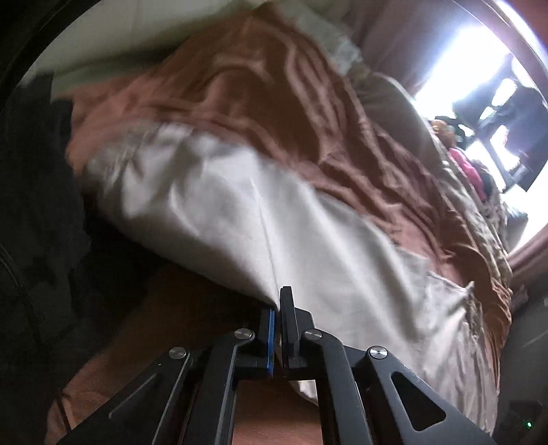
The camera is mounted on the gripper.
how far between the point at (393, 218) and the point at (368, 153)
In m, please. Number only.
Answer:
0.155
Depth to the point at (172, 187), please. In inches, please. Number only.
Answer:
6.2
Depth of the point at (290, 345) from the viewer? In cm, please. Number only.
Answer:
7.6
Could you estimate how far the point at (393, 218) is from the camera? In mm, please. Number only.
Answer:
374
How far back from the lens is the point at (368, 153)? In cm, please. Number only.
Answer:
40.9
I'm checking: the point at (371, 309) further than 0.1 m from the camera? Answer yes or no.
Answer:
Yes.
